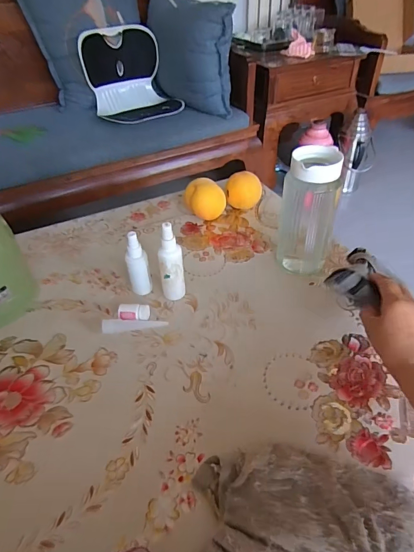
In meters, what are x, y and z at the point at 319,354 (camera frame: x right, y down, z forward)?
(0.162, 0.113, 0.523)

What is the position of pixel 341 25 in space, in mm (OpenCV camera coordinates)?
(633, -1178, 1718)

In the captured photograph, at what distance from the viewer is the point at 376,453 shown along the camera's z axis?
1.389 feet

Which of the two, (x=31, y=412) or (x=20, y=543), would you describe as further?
(x=31, y=412)

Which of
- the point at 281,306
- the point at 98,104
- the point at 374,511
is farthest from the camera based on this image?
the point at 98,104

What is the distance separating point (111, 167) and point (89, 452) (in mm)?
1185

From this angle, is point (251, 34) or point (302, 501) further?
point (251, 34)

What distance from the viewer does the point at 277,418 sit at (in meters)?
0.456

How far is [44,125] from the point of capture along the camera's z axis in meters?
1.561

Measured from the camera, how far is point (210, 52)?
1410 millimetres

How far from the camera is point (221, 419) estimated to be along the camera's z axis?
17.88 inches

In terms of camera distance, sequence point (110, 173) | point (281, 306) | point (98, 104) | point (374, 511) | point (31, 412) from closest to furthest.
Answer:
1. point (374, 511)
2. point (31, 412)
3. point (281, 306)
4. point (110, 173)
5. point (98, 104)

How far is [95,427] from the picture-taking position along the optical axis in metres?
0.453

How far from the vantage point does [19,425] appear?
1.512ft

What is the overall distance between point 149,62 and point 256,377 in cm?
160.8

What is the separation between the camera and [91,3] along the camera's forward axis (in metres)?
1.462

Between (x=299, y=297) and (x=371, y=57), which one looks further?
(x=371, y=57)

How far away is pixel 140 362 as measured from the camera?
52.0cm

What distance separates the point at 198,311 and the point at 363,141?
151.0cm

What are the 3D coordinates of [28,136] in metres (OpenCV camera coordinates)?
(-0.742, -0.580, 1.521)

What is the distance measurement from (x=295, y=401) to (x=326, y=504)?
0.129 m

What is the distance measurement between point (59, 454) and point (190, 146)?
1.326m

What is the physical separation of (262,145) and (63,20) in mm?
944
